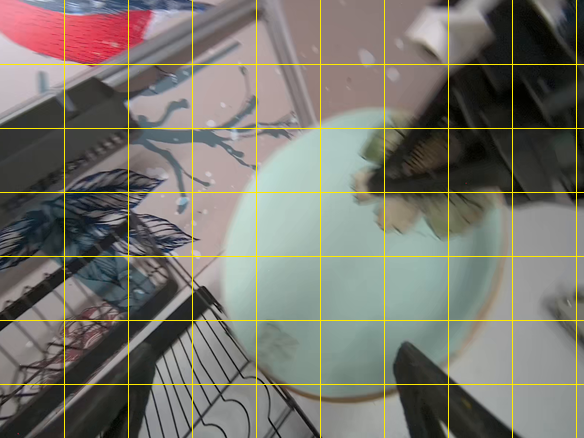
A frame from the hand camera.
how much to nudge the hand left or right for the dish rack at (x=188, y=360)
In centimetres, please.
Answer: left: 13.8cm
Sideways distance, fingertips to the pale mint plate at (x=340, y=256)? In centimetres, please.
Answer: right: 5.2cm
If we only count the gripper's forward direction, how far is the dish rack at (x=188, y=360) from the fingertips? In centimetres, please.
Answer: 21.0cm
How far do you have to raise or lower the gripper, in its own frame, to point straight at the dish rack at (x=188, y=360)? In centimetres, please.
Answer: down: 30.9cm
